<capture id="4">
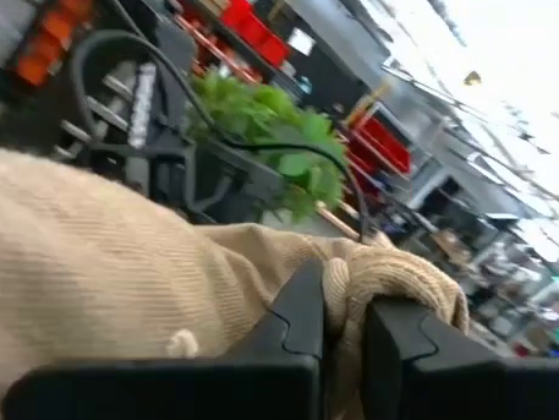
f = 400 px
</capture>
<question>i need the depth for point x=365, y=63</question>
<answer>4.89 m</answer>
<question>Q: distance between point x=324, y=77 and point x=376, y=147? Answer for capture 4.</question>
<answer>1.16 m</answer>
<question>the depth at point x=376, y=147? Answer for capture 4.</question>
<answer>5.10 m</answer>
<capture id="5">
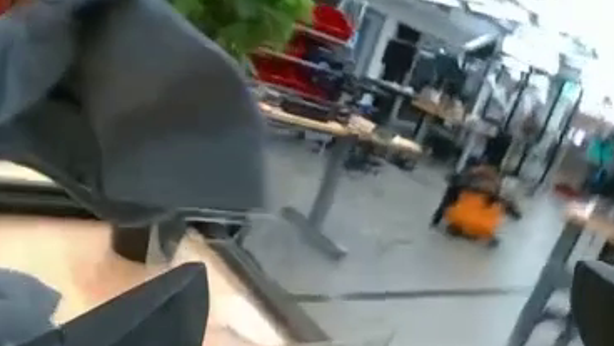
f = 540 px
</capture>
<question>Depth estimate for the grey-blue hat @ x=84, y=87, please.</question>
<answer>0.24 m</answer>
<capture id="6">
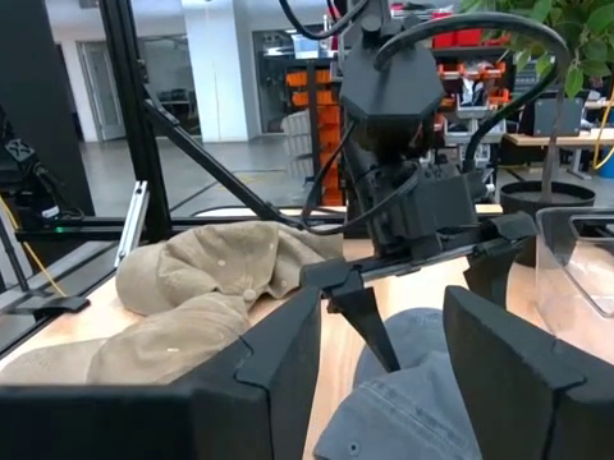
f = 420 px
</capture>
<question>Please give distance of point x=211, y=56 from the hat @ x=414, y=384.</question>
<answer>5.28 m</answer>
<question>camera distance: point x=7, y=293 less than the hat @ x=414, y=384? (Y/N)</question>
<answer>N</answer>
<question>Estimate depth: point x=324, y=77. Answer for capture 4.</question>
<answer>4.58 m</answer>
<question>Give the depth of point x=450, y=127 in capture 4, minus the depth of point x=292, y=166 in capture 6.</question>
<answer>2.31 m</answer>
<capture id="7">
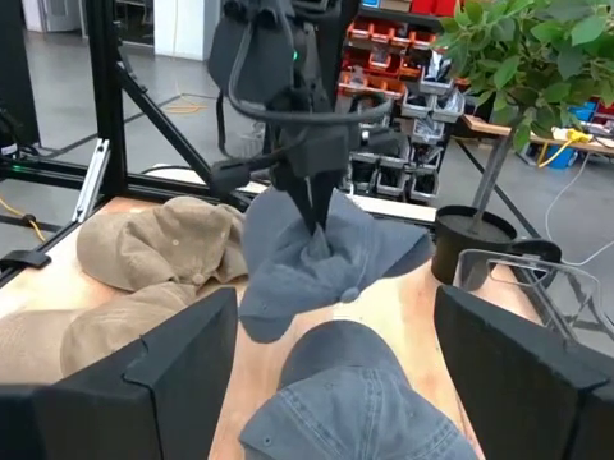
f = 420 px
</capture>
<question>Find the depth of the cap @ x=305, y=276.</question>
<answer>0.38 m</answer>
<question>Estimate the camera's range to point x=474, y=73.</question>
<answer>0.53 m</answer>
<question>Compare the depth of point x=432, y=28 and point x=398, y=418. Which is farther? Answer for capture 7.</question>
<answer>Point x=432, y=28</answer>
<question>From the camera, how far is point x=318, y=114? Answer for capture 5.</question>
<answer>2.78 m</answer>
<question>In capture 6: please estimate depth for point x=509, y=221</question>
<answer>0.30 m</answer>
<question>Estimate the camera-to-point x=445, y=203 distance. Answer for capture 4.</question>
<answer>5.34 m</answer>
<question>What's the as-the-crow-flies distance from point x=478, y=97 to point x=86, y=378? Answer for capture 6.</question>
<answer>2.06 m</answer>
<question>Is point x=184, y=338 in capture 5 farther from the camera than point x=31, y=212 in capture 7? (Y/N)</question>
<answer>N</answer>
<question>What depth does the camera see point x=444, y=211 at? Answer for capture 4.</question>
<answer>5.36 m</answer>
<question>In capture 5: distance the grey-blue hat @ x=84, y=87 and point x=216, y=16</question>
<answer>0.37 m</answer>
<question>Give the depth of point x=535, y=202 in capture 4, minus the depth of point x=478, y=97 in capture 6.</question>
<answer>3.12 m</answer>
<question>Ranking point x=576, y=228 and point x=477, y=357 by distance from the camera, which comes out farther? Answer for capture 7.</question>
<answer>Point x=576, y=228</answer>
